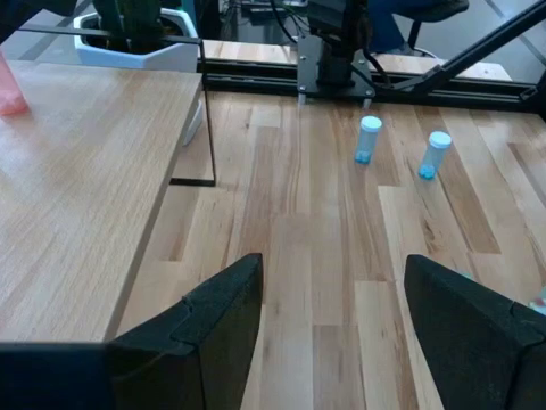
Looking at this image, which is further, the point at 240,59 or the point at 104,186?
the point at 240,59

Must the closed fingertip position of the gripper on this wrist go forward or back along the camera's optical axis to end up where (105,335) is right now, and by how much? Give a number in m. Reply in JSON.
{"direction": "forward", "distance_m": 0.079}

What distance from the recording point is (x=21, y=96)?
309 mm

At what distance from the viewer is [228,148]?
51.3 cm

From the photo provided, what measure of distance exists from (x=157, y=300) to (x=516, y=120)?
61.1 cm

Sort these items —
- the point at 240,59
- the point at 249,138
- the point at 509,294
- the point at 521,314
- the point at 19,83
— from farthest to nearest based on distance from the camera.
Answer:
the point at 240,59, the point at 249,138, the point at 509,294, the point at 19,83, the point at 521,314

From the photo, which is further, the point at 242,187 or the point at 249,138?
the point at 249,138

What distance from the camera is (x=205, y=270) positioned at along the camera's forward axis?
1.251ft

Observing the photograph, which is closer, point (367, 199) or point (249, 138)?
point (367, 199)

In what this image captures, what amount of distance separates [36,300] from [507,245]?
17.56 inches

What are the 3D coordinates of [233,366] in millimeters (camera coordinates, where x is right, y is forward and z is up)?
(-8, 76, -33)

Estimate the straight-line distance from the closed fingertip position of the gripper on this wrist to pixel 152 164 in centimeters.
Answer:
20.0

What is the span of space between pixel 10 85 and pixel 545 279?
0.533 meters

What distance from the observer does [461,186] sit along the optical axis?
47.2cm

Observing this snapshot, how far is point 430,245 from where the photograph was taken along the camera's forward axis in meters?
0.405

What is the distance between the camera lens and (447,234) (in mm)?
417

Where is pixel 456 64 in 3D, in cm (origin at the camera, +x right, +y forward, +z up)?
(28.6, 54.9, 21.9)

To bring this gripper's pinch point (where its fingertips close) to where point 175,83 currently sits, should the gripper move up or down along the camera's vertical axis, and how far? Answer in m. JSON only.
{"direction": "up", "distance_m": 0.130}

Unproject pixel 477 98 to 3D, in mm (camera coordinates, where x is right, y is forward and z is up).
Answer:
(344, 591, 180)

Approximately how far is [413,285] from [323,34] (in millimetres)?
527

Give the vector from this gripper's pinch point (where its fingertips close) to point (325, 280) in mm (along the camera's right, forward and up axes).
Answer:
(34, 266, -58)

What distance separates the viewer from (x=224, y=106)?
1.912 feet

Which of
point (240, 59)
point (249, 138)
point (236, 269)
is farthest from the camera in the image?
point (240, 59)

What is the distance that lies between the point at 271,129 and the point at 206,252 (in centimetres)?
23.0

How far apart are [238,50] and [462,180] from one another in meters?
0.459

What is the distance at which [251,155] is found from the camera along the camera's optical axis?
1.656 ft

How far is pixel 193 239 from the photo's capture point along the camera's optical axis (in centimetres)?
40.8
